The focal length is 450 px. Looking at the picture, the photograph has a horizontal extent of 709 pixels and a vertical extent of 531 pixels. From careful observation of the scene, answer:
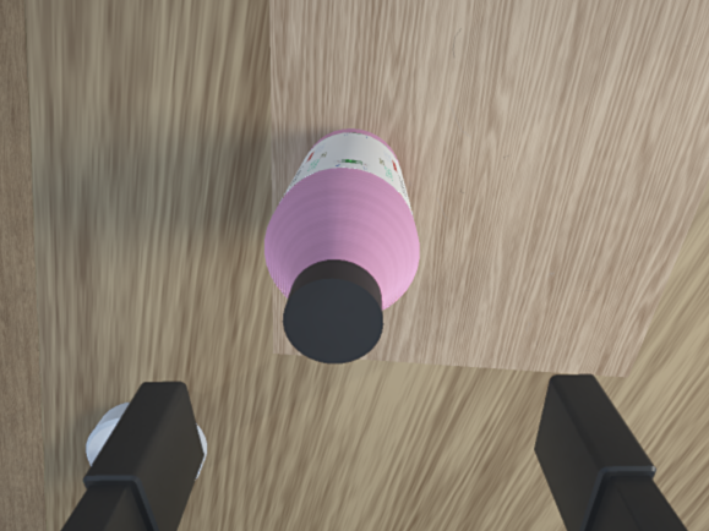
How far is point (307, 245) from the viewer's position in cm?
15.2

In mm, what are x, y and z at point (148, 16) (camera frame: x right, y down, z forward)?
(-111, -135, 247)

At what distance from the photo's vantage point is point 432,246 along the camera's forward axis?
301 mm

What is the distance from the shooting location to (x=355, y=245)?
0.489ft

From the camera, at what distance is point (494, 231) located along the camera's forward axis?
29.5cm

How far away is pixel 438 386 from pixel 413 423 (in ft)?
0.142

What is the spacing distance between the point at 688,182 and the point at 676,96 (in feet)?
0.184

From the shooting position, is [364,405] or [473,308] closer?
[473,308]

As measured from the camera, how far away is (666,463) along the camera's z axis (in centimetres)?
38.2

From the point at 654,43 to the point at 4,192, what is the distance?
155.8 centimetres

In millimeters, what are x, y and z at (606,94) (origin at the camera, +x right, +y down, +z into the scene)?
(146, -98, 256)

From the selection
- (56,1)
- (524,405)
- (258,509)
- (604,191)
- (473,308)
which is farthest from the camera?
(258,509)

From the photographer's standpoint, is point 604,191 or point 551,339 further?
point 551,339

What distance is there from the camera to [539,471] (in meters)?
0.390

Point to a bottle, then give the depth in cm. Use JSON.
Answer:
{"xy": [343, 234], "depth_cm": 15.1}

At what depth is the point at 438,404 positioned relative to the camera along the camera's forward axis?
0.360m

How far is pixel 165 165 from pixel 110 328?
0.444ft

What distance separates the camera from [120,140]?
277 mm
